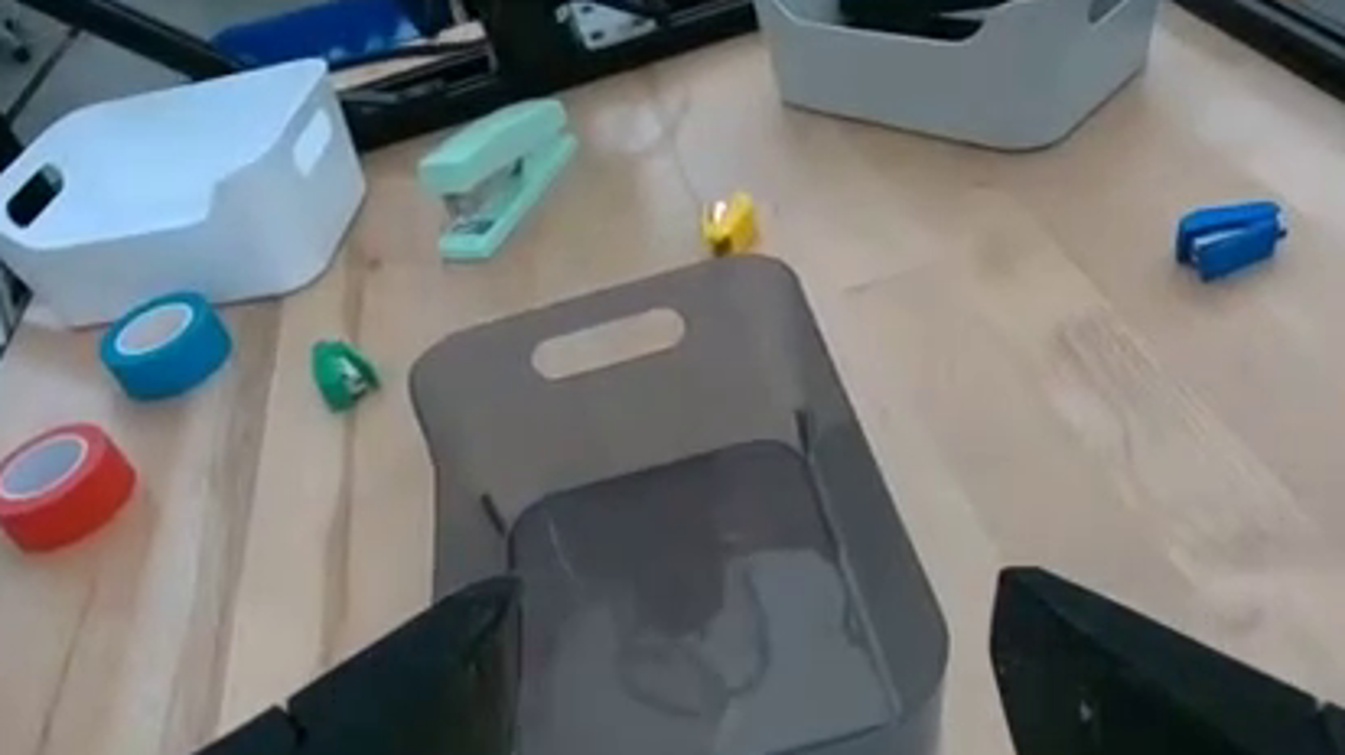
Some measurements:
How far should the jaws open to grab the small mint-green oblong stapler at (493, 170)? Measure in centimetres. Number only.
5.5
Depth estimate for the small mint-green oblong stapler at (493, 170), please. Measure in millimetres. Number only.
573
